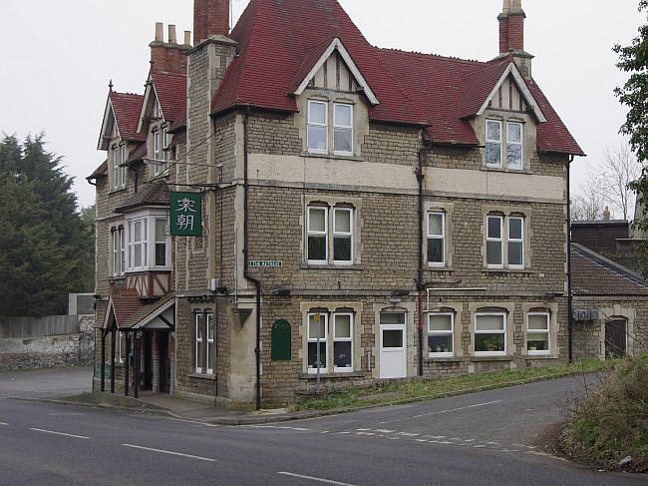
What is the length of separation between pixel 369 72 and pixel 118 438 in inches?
659

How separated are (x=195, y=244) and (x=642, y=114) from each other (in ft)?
53.4

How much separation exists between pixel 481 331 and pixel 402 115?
25.8ft

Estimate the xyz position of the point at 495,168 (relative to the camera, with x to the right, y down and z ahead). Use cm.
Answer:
(598, -260, 3228)

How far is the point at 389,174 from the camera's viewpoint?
3017 cm

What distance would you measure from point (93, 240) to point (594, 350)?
5005cm

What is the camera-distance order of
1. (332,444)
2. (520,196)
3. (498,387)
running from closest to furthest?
(332,444), (498,387), (520,196)

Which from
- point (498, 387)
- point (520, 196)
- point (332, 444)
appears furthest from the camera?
point (520, 196)

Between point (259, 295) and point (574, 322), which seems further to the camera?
point (574, 322)

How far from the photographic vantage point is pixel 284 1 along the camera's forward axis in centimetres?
3142

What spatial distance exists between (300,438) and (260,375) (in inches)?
328

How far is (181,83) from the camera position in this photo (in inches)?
1371

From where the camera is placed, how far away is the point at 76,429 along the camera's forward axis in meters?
21.9

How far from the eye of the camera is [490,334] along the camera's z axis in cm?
3200

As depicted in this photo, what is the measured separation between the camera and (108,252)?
3938cm

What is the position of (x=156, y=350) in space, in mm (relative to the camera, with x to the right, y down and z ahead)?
(-6235, 3996, 34438)

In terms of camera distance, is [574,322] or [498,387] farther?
[574,322]

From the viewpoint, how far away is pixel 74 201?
74.3 meters

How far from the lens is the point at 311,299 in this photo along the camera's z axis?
1128 inches

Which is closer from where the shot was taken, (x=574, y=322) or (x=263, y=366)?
(x=263, y=366)

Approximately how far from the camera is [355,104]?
29484mm

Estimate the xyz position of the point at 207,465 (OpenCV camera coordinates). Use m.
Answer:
(-1.83, 3.51, 14.65)

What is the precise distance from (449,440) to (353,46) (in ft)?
56.2
